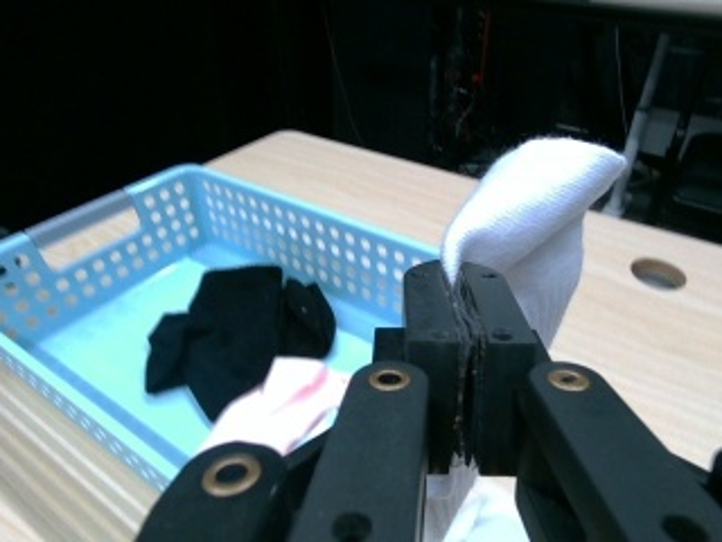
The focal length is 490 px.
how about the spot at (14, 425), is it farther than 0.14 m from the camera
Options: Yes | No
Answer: Yes
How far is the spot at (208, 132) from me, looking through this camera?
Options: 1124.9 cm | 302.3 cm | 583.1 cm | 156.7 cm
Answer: 156.7 cm
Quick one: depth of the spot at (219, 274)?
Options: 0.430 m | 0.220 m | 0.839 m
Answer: 0.430 m
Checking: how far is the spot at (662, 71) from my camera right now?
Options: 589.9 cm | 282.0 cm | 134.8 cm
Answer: 134.8 cm
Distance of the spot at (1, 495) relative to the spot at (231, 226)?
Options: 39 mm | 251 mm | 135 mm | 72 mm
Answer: 251 mm
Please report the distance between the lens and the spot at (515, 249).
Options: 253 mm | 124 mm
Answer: 124 mm
